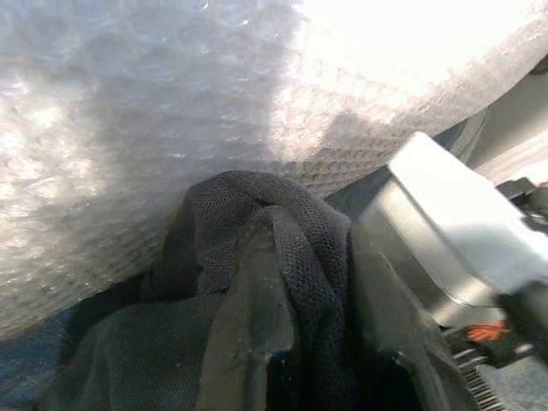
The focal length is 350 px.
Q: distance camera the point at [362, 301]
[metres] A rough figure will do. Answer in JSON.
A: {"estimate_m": 0.06}
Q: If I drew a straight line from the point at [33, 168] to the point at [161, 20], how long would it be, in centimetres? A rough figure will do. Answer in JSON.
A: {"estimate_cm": 5}
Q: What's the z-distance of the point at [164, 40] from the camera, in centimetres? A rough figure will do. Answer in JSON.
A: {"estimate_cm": 7}
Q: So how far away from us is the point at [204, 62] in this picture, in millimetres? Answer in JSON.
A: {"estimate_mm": 81}
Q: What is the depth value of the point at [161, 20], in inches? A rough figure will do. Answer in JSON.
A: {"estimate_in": 3}
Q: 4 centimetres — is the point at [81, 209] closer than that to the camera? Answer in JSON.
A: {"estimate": false}
